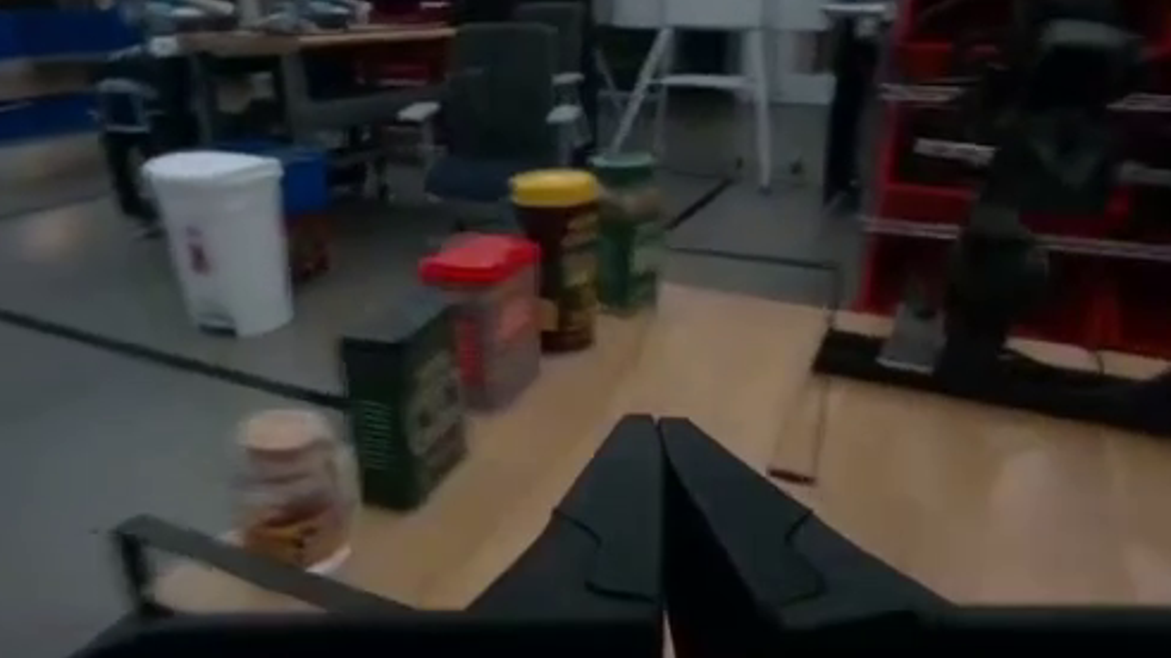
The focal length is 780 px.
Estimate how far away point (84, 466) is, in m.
2.014
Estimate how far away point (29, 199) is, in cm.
449.0
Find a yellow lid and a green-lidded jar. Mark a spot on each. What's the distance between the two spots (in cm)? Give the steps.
Yellow lid: at (554, 187), depth ≈ 44.5 cm
Green-lidded jar: at (633, 196), depth ≈ 51.3 cm
Offset in the image plane ≈ 4.9 cm
Depth offset = 51.3 - 44.5 = 6.8 cm
Distance = sqrt(offset in the image plane^2 + depth offset^2) = sqrt(4.9^2 + 6.8^2) = 8.4 cm
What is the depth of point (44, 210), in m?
4.336
